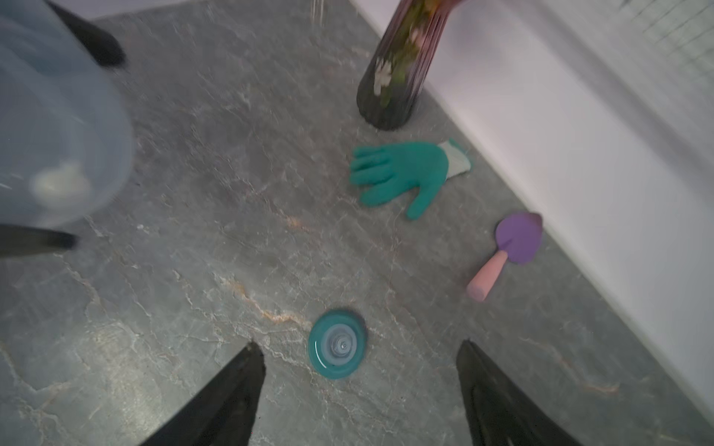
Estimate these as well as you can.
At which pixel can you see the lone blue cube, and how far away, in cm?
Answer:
I don't see any lone blue cube in this image.
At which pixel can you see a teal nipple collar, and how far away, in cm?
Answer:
(337, 345), 27.9 cm
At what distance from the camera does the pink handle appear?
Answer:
Close to 34.9 cm.
